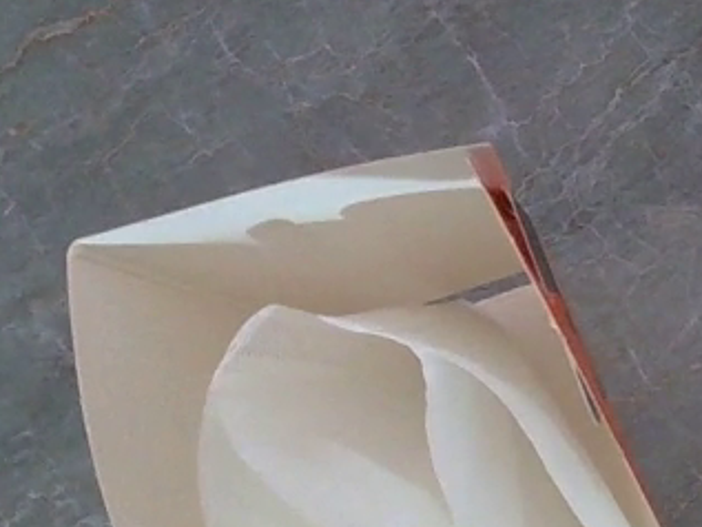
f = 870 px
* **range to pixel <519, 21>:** 24 centimetres
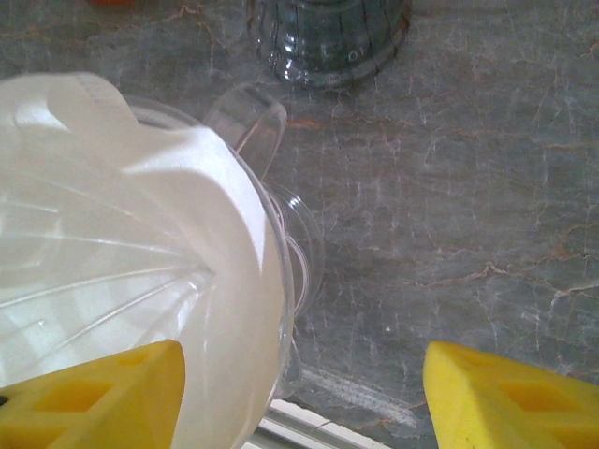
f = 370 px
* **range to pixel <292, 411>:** 26 centimetres
